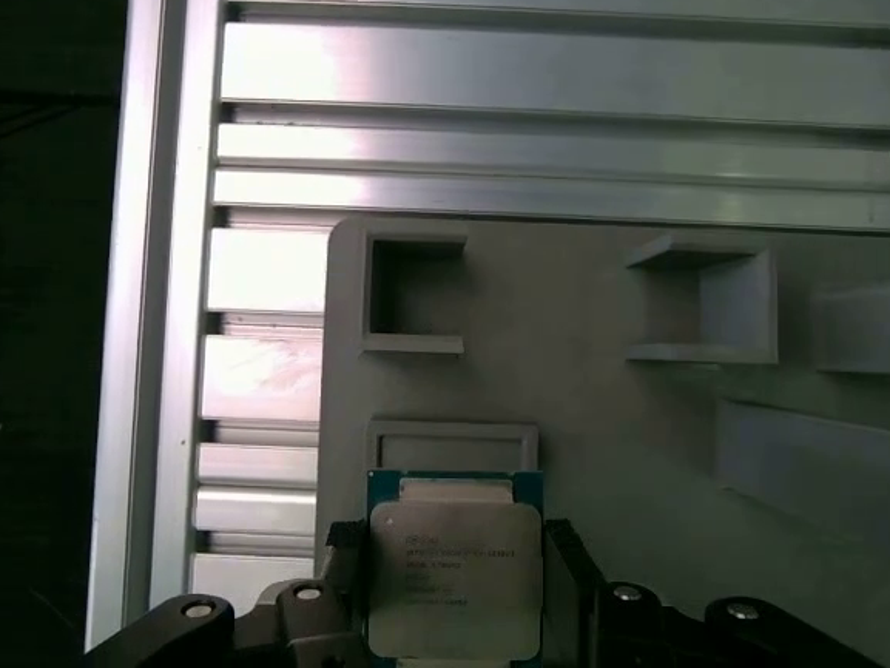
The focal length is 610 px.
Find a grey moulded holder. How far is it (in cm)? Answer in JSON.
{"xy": [708, 290], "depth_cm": 21.3}
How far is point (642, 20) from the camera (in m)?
0.23
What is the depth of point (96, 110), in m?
1.08
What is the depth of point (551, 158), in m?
0.23
